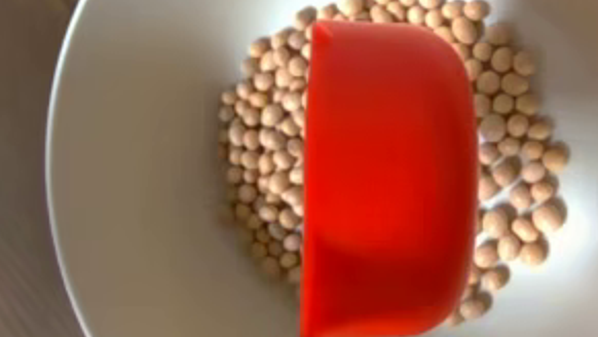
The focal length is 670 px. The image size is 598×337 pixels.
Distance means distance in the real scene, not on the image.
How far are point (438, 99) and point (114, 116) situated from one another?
13.5 centimetres

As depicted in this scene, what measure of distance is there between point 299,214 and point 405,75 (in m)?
0.124

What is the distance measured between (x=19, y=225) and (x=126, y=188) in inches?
6.96

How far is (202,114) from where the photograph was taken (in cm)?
23.4

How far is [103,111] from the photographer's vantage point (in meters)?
0.209

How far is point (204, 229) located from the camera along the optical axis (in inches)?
9.29

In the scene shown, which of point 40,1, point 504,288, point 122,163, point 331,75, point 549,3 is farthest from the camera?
point 40,1

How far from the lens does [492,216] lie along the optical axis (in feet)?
0.638

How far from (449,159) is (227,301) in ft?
0.473

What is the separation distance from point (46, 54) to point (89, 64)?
161 mm

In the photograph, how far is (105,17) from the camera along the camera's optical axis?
0.650ft

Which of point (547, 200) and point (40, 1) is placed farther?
point (40, 1)

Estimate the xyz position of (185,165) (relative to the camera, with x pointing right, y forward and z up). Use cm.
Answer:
(-3.9, 23.3, 0.1)

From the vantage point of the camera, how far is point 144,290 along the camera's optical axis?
8.36 inches

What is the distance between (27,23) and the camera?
0.351m

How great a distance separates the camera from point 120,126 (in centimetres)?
21.4

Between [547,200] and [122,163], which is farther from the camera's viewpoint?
[122,163]

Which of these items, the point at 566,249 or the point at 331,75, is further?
the point at 566,249

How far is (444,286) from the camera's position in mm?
99

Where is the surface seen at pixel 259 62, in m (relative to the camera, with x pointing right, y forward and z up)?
(-0.013, 0.231, 0.036)

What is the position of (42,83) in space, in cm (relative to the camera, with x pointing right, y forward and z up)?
(-13.4, 34.8, 4.5)

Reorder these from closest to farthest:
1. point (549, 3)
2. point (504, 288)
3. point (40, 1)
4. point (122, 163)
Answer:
point (549, 3)
point (504, 288)
point (122, 163)
point (40, 1)

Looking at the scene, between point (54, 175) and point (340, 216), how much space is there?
133 mm
